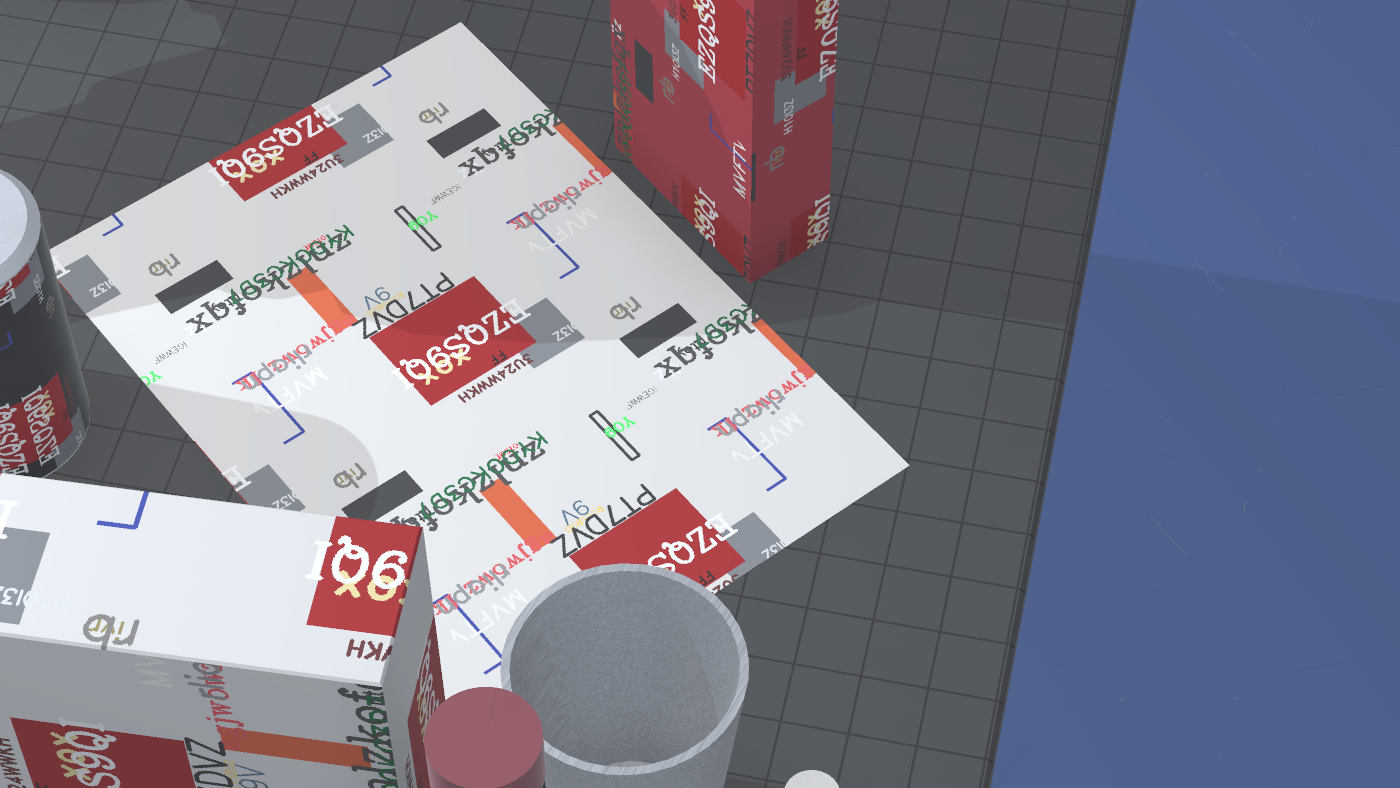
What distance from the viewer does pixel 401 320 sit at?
1265 millimetres

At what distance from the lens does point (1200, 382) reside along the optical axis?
2211 millimetres

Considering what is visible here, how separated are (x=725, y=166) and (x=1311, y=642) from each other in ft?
3.165

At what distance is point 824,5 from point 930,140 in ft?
0.521

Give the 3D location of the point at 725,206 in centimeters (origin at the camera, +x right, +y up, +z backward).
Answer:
(1.0, 7.4, -125.7)

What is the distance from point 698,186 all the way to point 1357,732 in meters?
0.931

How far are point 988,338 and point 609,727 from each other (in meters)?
0.243

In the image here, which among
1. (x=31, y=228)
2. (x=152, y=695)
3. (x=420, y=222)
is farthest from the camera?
(x=420, y=222)

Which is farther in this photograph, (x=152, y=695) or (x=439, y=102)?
(x=439, y=102)

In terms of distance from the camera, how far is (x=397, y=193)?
1304mm

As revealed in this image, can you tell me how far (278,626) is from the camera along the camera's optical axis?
850mm

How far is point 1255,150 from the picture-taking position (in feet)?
7.676

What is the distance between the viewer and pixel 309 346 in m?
1.257

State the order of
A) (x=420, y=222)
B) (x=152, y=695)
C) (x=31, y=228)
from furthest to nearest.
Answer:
(x=420, y=222), (x=31, y=228), (x=152, y=695)

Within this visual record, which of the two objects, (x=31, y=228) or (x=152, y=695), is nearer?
(x=152, y=695)

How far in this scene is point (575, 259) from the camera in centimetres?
128.3

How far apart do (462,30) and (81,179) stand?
174 millimetres

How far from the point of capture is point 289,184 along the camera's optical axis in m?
1.308

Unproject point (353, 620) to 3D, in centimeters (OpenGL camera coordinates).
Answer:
(-9.3, -6.1, -85.1)

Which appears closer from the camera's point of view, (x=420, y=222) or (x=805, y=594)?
(x=805, y=594)

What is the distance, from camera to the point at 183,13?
1.366 meters

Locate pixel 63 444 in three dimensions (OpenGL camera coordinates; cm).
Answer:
(-24.2, -1.9, -121.1)

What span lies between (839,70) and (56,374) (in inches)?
14.30
